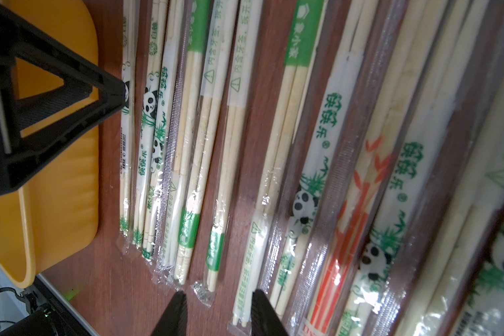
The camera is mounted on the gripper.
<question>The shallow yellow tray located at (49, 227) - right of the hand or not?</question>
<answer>no</answer>
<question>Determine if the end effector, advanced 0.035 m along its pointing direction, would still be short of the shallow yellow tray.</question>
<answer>yes</answer>
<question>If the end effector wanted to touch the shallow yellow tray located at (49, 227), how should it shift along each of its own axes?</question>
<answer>left: 0.137 m, down: 0.021 m and forward: 0.076 m</answer>
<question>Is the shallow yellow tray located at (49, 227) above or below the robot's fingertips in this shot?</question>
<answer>above</answer>
